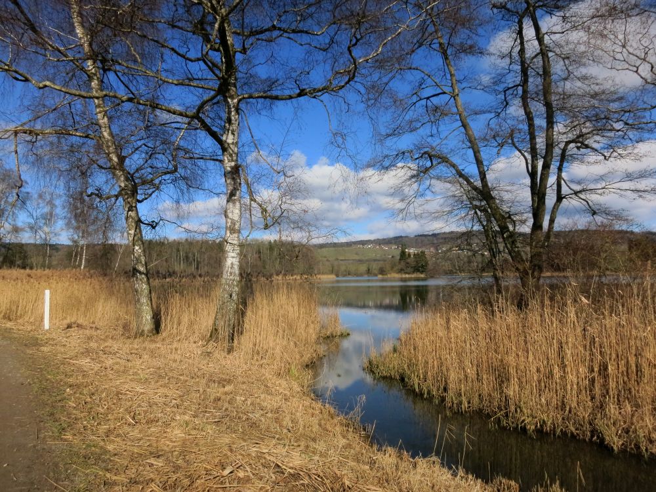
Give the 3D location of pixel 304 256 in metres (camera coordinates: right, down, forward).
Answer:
(-0.70, 0.30, 11.52)

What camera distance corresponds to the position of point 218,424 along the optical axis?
3.68m

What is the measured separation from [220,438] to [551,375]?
4760 millimetres

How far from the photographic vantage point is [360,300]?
27312 millimetres

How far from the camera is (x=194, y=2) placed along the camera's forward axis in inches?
233

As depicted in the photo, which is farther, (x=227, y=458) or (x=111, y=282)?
(x=111, y=282)

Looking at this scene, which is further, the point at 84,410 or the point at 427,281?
the point at 427,281

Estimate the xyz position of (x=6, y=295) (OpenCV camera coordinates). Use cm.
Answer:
(-911, 140, 1089)

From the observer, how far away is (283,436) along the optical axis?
363 centimetres

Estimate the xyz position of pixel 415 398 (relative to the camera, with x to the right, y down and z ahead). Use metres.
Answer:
(1.64, 2.86, 7.22)

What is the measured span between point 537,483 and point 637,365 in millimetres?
2131

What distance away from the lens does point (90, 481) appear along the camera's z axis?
2516mm

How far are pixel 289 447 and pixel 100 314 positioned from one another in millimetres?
7859

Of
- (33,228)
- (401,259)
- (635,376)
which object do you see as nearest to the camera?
(635,376)

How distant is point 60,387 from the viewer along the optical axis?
14.0ft

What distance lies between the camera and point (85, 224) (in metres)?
8.11

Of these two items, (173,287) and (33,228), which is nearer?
(173,287)

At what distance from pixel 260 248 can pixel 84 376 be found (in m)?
8.01

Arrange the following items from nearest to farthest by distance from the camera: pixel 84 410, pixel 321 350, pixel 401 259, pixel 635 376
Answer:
1. pixel 84 410
2. pixel 635 376
3. pixel 321 350
4. pixel 401 259

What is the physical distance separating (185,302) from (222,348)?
2.62 metres

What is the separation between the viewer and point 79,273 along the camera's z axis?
14.0 meters

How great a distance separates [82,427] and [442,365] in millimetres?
5879

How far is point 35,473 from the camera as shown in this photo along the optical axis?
2.58 metres
